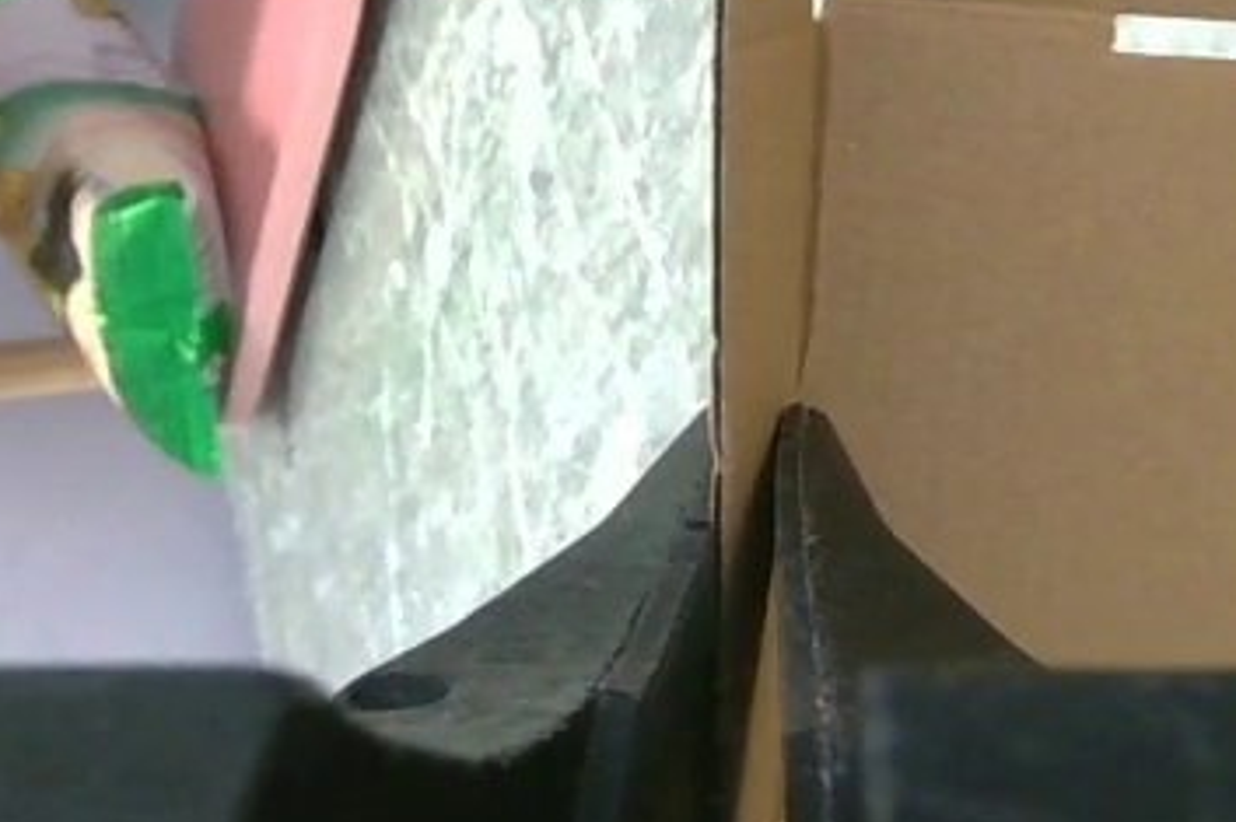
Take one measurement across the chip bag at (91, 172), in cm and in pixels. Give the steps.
Physical span ≈ 10.3 cm
Endpoints: (0, 236), (193, 102)
Span in pixels = √((193 − 0)² + (236 − 102)²) = 235 px
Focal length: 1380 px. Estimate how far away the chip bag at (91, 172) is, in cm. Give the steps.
Distance from the camera = focal length × physical span ÷ span in pixels = 1380 × 10.3 ÷ 235 = 60.5 cm
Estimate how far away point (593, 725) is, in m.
0.068
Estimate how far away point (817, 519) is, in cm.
10.9
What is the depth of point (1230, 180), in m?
0.188
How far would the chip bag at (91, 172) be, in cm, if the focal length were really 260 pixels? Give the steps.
Distance from the camera = focal length × physical span ÷ span in pixels = 260 × 10.3 ÷ 235 = 11.4 cm
